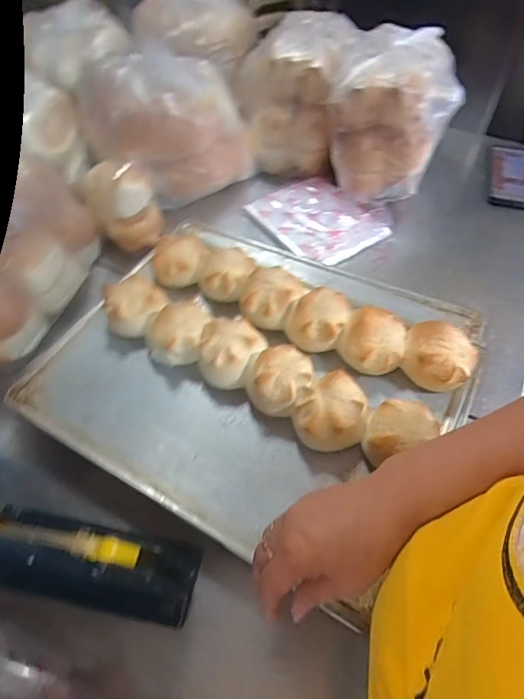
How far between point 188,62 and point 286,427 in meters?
0.60

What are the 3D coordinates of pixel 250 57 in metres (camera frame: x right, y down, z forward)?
(-0.021, -0.505, 0.764)

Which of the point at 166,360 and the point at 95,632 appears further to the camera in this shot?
the point at 166,360

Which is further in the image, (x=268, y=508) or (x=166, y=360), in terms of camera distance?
(x=166, y=360)

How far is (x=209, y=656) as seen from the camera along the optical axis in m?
0.40

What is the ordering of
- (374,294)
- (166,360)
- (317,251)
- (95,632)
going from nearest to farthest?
(95,632) → (166,360) → (374,294) → (317,251)

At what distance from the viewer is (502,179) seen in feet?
2.45

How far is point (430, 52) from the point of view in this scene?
0.67 metres

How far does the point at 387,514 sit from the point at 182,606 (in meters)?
0.24

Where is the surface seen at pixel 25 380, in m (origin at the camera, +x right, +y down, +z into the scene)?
(-0.281, 0.037, 0.524)

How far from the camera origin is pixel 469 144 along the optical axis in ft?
2.66

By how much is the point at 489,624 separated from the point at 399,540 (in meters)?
0.10

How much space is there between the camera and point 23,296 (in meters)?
0.55

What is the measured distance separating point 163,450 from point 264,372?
0.14 meters

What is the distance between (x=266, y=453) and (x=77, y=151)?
0.58m

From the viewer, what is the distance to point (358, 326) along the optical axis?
0.49 meters

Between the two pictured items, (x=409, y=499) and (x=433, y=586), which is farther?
(x=409, y=499)

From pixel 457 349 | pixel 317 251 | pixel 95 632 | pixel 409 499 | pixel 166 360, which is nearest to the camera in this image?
pixel 409 499

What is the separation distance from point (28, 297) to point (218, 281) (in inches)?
9.49

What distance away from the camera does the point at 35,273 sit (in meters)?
0.56

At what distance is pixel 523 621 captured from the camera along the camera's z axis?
6.81 inches

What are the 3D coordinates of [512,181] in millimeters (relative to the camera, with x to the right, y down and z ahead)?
(420, -281, 740)

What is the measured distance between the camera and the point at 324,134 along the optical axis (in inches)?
27.49
